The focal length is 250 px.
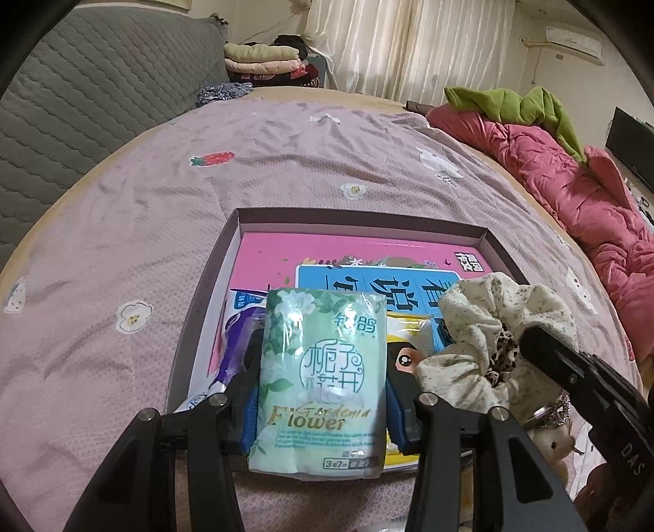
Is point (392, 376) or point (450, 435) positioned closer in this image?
point (450, 435)

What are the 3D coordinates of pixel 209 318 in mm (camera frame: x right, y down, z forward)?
(-83, 24, 167)

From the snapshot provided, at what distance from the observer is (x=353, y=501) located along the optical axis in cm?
10.2

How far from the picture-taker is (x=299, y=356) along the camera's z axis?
0.294 feet

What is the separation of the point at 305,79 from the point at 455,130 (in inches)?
46.54

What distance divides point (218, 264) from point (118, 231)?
6.68 inches

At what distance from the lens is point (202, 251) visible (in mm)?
224

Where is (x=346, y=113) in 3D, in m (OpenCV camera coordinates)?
(0.067, -0.523, 0.630)

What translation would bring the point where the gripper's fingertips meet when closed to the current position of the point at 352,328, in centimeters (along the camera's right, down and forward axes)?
(1.2, -1.8, -3.2)

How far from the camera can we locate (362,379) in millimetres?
89

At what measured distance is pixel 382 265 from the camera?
238mm

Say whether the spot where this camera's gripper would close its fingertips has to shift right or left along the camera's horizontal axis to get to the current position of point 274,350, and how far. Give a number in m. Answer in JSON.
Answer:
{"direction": "left", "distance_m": 0.018}

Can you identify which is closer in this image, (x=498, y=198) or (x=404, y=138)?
(x=498, y=198)

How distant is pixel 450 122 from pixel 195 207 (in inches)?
37.90

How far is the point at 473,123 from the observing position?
2.193ft

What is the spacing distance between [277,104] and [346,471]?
2.869 ft

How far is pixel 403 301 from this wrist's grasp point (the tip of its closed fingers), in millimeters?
105

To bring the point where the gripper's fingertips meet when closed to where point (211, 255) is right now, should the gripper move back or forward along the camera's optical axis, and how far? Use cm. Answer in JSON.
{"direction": "forward", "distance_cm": 5.5}

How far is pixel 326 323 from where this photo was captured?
9.8 centimetres

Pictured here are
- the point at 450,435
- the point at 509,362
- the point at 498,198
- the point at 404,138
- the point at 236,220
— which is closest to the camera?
the point at 450,435

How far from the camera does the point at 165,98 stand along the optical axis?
1.907 feet

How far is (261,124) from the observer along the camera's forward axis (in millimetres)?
468

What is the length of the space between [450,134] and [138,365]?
3.617ft

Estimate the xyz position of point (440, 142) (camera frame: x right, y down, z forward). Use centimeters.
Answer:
(32.3, -39.8, 55.9)

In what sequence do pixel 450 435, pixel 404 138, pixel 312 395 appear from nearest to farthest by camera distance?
pixel 450 435 < pixel 312 395 < pixel 404 138

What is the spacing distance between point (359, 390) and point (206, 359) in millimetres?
113

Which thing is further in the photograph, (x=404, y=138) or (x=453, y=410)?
(x=404, y=138)
